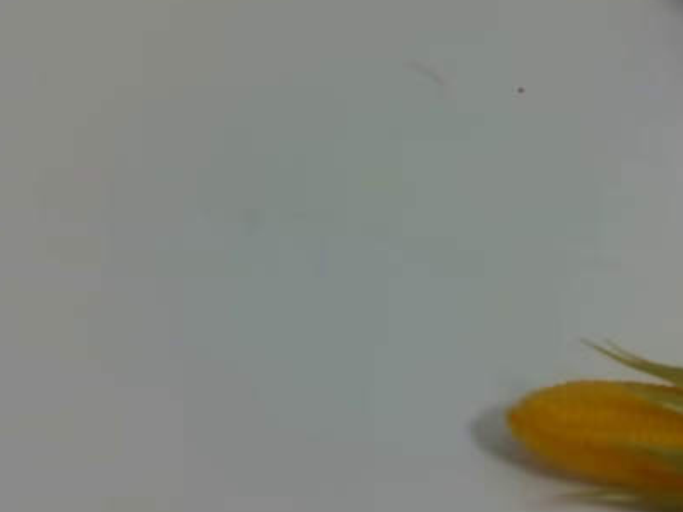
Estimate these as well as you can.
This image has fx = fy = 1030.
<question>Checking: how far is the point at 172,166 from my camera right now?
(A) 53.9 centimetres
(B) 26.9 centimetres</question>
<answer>A</answer>
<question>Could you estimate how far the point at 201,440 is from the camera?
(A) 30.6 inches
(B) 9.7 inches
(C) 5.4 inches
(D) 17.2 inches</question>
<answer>D</answer>
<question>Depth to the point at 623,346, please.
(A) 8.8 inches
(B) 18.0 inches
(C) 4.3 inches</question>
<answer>B</answer>
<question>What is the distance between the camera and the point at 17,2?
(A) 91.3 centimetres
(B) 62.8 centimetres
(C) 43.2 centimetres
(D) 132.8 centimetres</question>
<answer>B</answer>
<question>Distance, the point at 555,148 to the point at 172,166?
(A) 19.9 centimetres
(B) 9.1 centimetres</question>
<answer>A</answer>
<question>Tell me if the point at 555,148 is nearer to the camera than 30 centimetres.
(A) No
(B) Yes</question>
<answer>A</answer>
